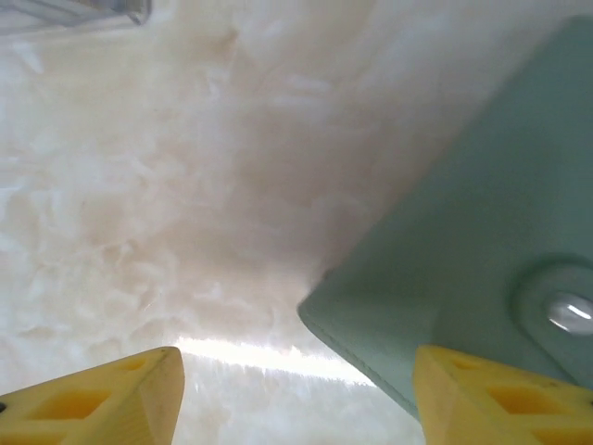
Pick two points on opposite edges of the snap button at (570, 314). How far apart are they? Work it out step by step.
Physical size ≈ 1.1 cm
Edge pixels: (570, 294), (570, 333)
Apparent size = 333 − 294 = 39 px
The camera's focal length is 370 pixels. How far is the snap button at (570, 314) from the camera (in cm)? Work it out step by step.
Depth = focal length × physical size ÷ apparent size = 370 × 1.1 ÷ 39 = 10.4 cm
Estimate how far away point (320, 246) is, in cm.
12.2
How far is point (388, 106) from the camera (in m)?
0.110
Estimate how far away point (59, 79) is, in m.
0.142
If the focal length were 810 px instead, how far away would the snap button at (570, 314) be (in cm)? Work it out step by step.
Depth = focal length × physical size ÷ apparent size = 810 × 1.1 ÷ 39 = 22.8 cm
